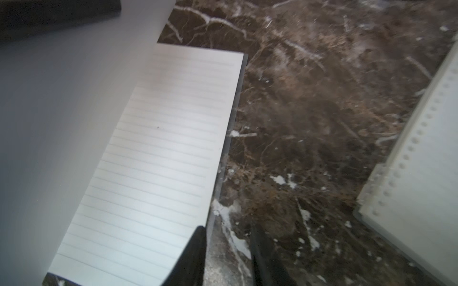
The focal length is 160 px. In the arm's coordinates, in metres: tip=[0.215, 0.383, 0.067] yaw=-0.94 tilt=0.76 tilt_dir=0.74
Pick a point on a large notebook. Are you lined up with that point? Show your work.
Large notebook: at (408, 199)
Where the gripper would land if lowered straight down: (235, 218)
Gap right in the image: about 0.156 m
Gap up in the image: about 0.017 m
Image right, in the arm's axes = (cos(yaw), sin(yaw)) = (cos(-0.94), sin(-0.94)) = (0.590, -0.808)
Image up, in the arm's axes = (-sin(yaw), cos(yaw)) = (0.808, 0.590)
Move = gap right * image right + gap up * image up = 0.156 * (0.590, -0.808) + 0.017 * (0.808, 0.590) = (0.106, -0.116) m
Target = tip + move = (0.215, 0.383) + (0.106, -0.116) = (0.321, 0.267) m
Distance to move = sqrt(0.106^2 + (-0.116)^2) = 0.157 m
Lined up (within 0.02 m)? 0.157 >= 0.02, so no
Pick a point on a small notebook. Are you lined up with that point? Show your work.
Small notebook: at (143, 206)
Where the gripper would land if lowered straight down: (235, 218)
Gap right in the image: about -0.092 m
Gap up in the image: about 0.008 m
Image right, in the arm's axes = (cos(yaw), sin(yaw)) = (cos(-0.94), sin(-0.94)) = (0.590, -0.808)
Image up, in the arm's axes = (-sin(yaw), cos(yaw)) = (0.808, 0.590)
Move = gap right * image right + gap up * image up = -0.092 * (0.590, -0.808) + 0.008 * (0.808, 0.590) = (-0.048, 0.079) m
Target = tip + move = (0.215, 0.383) + (-0.048, 0.079) = (0.167, 0.462) m
Distance to move = sqrt((-0.048)^2 + 0.079^2) = 0.092 m
Lined up (within 0.02 m)? 0.092 >= 0.02, so no
